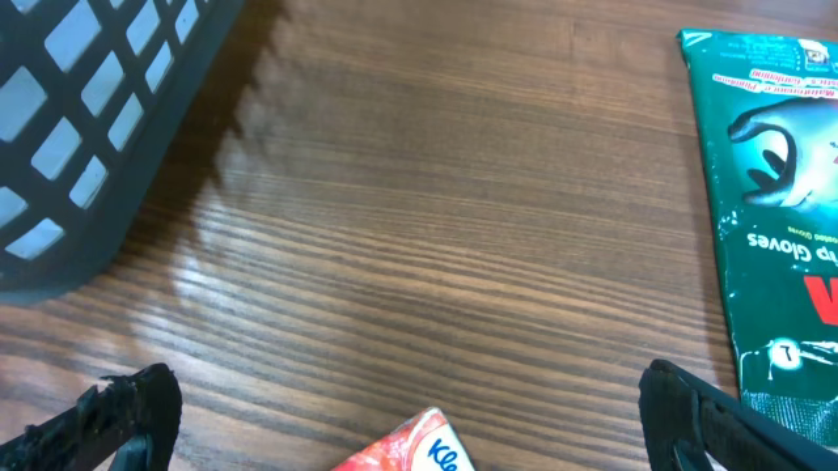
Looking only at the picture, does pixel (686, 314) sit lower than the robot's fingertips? No.
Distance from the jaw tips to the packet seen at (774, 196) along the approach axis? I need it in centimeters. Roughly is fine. It's 17cm.
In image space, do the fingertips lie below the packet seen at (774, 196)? Yes.
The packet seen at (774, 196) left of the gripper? No.
